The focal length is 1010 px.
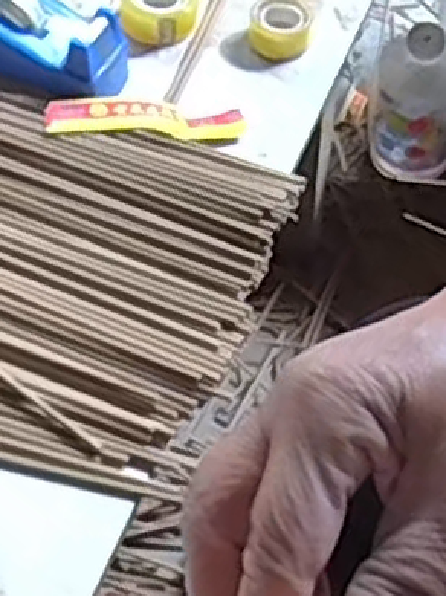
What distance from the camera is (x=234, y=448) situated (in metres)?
0.261

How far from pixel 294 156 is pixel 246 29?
0.360ft

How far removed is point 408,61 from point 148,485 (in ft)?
2.273

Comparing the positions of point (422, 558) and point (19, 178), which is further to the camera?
point (19, 178)

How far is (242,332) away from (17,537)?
0.439 ft

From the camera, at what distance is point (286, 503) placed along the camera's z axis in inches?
9.38

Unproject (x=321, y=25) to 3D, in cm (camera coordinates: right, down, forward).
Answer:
(6.3, -17.5, 63.4)

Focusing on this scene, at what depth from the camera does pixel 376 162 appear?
1.131 metres

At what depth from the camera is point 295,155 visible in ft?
1.856

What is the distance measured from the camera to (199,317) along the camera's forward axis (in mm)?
489

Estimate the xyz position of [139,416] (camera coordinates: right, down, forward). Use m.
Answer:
(-0.037, 0.052, 0.463)

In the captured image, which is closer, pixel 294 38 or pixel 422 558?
pixel 422 558

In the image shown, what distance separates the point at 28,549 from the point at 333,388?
0.234m

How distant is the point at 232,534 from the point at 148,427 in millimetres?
206

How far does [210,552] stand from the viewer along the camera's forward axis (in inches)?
10.15

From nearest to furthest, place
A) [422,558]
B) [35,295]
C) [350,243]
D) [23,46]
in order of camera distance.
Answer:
1. [422,558]
2. [35,295]
3. [23,46]
4. [350,243]

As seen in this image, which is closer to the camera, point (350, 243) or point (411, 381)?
point (411, 381)

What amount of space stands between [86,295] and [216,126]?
0.468 ft

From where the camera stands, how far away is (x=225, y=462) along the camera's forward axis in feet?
0.854

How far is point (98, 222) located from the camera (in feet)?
1.716

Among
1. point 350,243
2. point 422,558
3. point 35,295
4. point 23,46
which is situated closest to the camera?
point 422,558

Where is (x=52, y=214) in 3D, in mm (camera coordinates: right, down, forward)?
(-88, -43, 526)

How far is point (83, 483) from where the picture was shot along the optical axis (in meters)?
0.450
